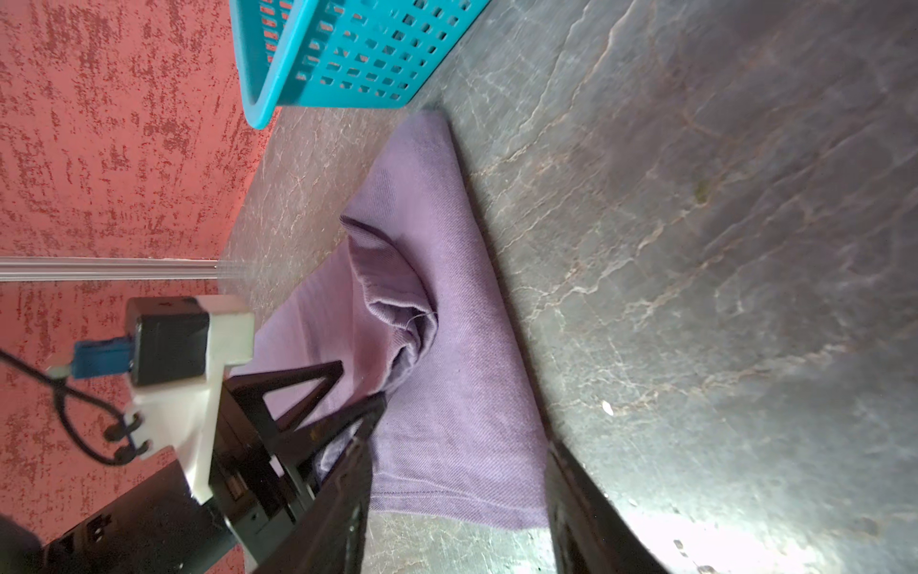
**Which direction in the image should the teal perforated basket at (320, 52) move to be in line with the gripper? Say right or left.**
right

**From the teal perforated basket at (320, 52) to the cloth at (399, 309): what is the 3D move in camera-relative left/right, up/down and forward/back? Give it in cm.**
3.6 cm to the right; 13.4 cm down; 4.5 cm forward

